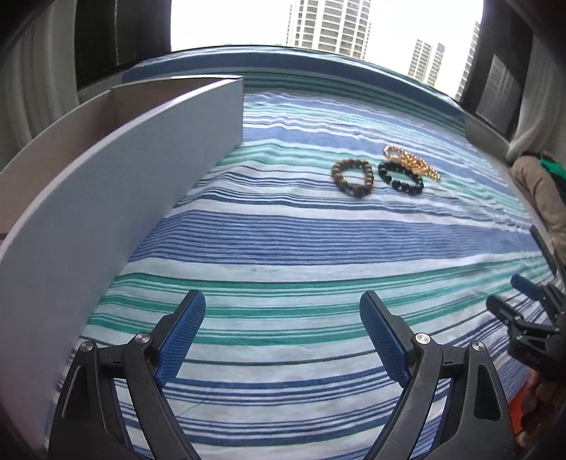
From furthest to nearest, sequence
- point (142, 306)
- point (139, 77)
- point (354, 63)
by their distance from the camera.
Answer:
point (354, 63)
point (139, 77)
point (142, 306)

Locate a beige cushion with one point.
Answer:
(541, 191)

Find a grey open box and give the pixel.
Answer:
(117, 170)

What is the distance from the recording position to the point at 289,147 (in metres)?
0.296

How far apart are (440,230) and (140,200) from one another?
325 mm

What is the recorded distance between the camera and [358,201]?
23.6cm

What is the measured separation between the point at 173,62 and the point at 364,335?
28.36 inches

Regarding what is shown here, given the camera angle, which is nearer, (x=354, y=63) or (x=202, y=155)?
(x=202, y=155)

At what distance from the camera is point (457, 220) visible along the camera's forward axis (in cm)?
24.0

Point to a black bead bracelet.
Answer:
(400, 177)

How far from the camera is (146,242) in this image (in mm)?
172

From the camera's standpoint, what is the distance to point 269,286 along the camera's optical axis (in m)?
0.163

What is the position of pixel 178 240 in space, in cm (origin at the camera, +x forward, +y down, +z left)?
(17.6, 0.4, 8.9)

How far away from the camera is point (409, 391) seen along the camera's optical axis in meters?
0.044

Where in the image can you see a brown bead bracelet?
[352,177]

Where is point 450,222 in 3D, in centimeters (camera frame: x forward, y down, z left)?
(23.5, -1.9, -23.5)

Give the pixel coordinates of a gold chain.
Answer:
[412,161]

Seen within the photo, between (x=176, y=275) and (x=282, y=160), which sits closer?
(x=176, y=275)

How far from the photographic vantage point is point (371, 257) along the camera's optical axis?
0.189 meters

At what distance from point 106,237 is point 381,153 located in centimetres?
39.4

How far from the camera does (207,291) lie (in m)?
0.153

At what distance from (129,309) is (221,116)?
0.220 m
